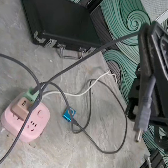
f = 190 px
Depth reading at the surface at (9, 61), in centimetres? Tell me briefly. Looks like 55.6 cm.
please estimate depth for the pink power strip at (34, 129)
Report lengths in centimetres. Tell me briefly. Estimated at 47.7 cm.
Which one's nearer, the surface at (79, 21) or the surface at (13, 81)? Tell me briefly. The surface at (13, 81), it seems.
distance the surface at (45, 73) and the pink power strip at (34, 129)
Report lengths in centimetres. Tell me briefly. 19.6 cm
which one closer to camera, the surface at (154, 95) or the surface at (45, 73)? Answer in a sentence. The closer one is the surface at (154, 95).
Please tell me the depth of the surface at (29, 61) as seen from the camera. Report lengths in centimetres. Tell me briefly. Somewhere near 59.7 cm.
